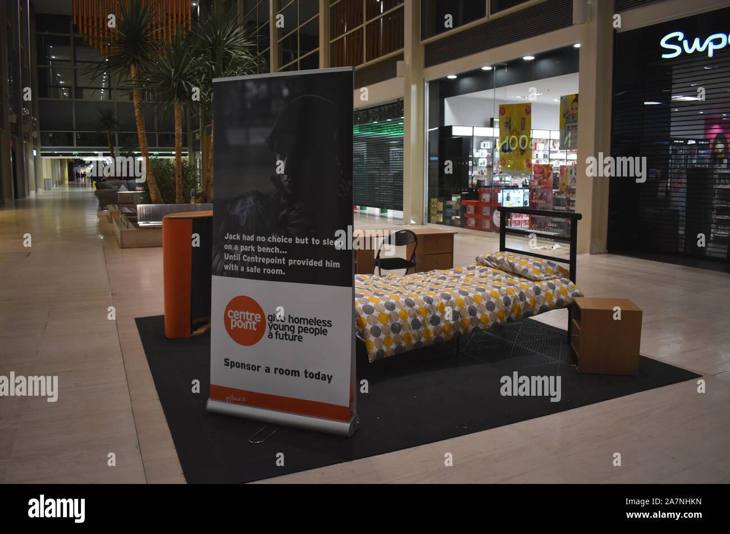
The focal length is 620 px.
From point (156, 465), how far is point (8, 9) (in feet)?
84.4

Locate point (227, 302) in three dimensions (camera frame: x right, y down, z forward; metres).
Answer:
(-0.72, 0.18, 3.22)

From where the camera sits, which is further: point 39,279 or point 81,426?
point 39,279

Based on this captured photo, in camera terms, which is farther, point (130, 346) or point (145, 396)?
point (130, 346)

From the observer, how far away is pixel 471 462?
8.97 ft

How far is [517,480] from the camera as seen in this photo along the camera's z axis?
2.57 m

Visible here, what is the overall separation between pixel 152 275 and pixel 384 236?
3.10m

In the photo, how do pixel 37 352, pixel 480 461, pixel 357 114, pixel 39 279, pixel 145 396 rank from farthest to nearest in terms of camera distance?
pixel 357 114
pixel 39 279
pixel 37 352
pixel 145 396
pixel 480 461

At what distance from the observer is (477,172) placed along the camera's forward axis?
1212cm

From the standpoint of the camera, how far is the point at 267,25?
21438 mm

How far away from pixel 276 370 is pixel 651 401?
207 centimetres

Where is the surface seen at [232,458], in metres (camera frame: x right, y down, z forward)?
(-0.59, 0.86, 2.77)

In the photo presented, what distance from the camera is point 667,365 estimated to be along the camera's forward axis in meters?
4.03

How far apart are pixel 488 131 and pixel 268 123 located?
9.37 meters

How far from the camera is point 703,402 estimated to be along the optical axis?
11.2 ft

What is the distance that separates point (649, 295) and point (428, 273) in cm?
254

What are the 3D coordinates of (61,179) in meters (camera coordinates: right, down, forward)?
(-25.81, -7.47, 52.81)

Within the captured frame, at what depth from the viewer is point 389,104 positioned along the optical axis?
593 inches

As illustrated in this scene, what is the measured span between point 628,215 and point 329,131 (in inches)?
282

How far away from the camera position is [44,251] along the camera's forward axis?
31.3ft

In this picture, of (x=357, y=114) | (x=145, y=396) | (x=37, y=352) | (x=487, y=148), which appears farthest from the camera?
(x=357, y=114)

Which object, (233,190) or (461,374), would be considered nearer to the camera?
(233,190)

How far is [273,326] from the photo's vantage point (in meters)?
3.12
